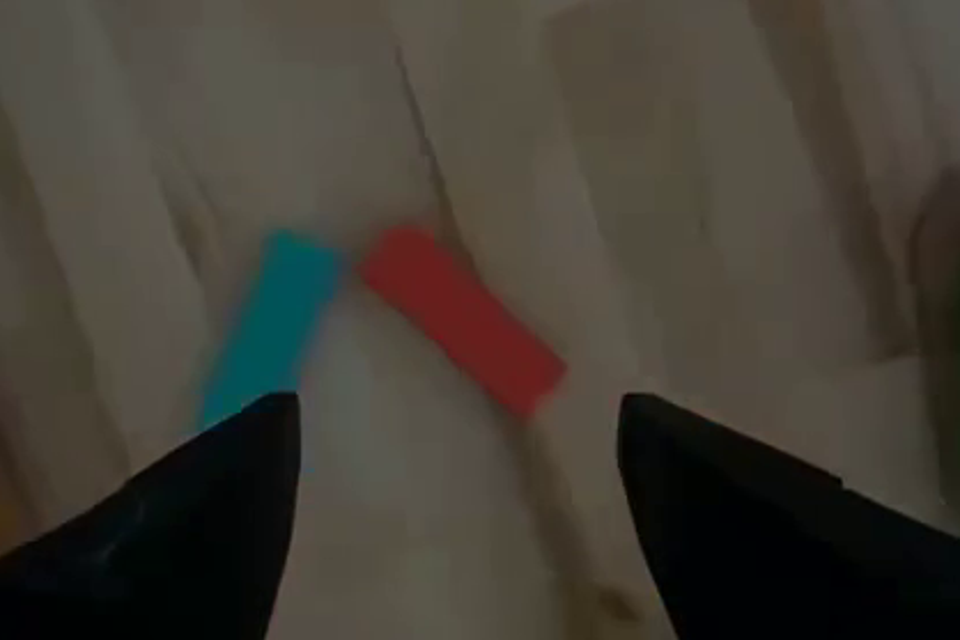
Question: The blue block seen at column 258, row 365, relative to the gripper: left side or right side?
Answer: left

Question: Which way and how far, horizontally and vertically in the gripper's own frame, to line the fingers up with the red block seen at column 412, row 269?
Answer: left 0.5 centimeters, down 2.4 centimeters

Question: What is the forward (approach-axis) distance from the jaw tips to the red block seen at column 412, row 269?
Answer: about 14.4 centimeters

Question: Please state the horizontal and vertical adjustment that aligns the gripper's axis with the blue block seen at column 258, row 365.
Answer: left 5.6 centimeters, down 5.3 centimeters

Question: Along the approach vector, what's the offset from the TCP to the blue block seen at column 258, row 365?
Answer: about 13.0 centimeters

